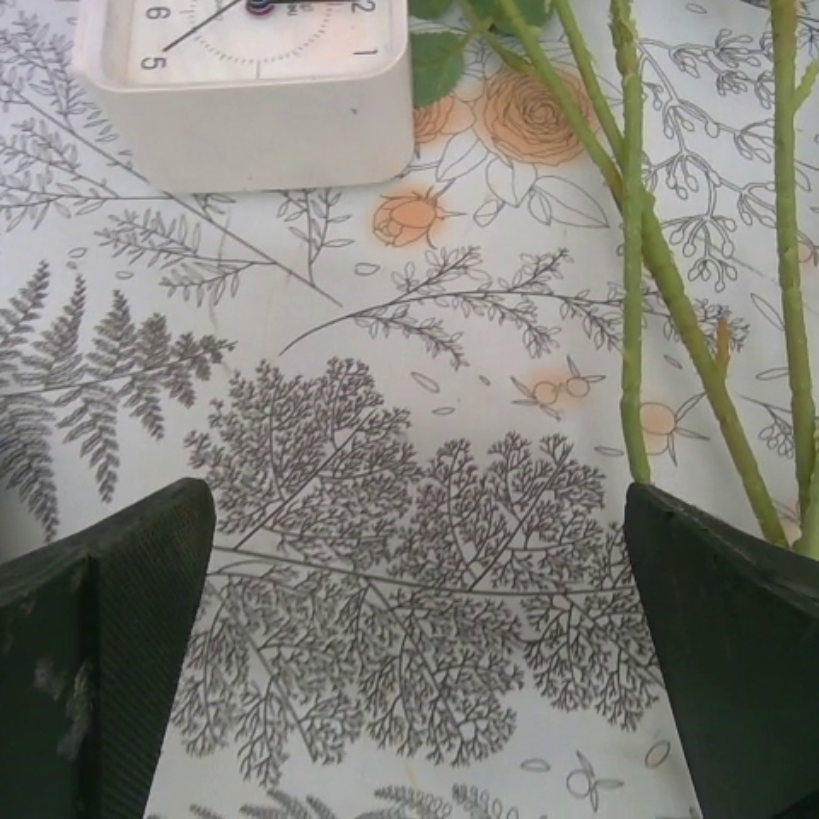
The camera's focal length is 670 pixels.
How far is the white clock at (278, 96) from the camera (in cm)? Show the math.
True size ≈ 8.4 cm
Edges: (94, 96), (412, 96)
Size in the image = 412 - 94 = 318 px
Distance from the camera = focal length × true size / size in the image = 670 × 8.4 / 318 = 17.7 cm
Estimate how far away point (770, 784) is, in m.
0.087
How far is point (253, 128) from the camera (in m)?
0.177
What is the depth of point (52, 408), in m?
0.187
